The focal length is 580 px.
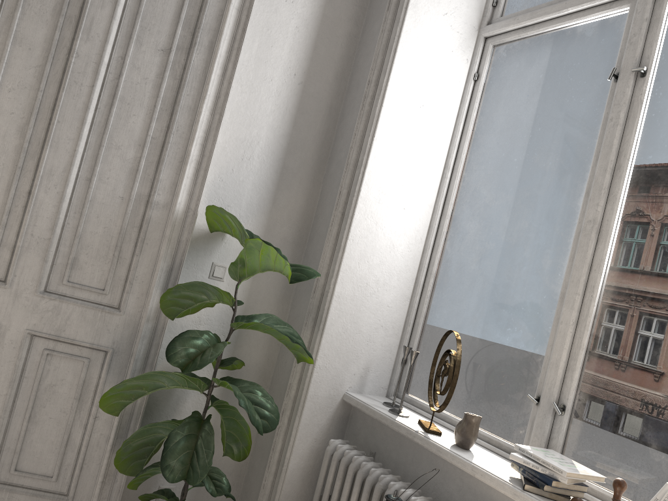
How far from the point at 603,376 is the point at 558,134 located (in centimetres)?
103

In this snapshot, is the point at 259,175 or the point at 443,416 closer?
the point at 443,416

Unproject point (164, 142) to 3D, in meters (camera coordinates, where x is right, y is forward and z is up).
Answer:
(-0.77, 2.64, 0.52)

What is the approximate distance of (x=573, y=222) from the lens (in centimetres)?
231

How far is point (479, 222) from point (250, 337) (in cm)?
125

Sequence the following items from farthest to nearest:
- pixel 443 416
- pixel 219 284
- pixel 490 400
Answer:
pixel 219 284
pixel 443 416
pixel 490 400

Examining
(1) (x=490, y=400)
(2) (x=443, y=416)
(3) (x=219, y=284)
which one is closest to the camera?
(1) (x=490, y=400)

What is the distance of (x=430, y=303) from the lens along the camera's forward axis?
2870 mm

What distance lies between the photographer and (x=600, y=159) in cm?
222

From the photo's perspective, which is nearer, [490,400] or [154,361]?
[490,400]

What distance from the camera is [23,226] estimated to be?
2519 millimetres

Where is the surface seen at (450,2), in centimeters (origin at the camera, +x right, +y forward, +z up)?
(58, 287, 125)

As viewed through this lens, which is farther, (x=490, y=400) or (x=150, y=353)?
(x=150, y=353)

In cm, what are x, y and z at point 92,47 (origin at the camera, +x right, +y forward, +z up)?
(-107, 257, 92)

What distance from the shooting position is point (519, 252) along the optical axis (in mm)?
2492

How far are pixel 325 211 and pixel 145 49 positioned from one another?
1119mm

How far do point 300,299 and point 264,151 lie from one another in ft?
2.48

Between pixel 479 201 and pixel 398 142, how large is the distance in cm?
48

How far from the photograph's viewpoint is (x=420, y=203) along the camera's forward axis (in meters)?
2.90

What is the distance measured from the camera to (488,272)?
2608 mm

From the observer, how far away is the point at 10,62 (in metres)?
2.53

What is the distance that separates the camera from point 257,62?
2757 mm

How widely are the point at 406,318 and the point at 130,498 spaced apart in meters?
1.55
